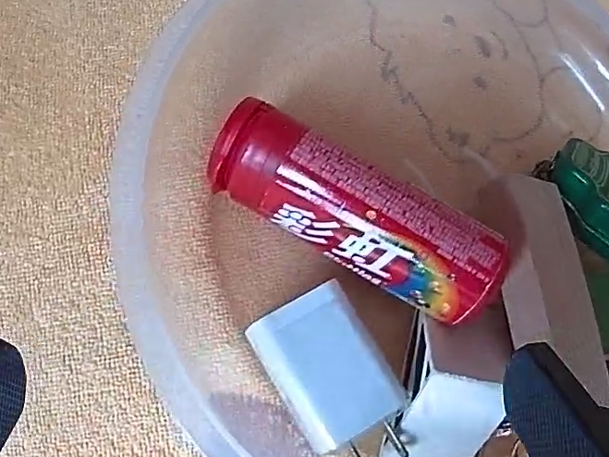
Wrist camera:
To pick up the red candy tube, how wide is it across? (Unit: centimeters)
2.9

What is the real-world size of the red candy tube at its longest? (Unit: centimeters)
9.0

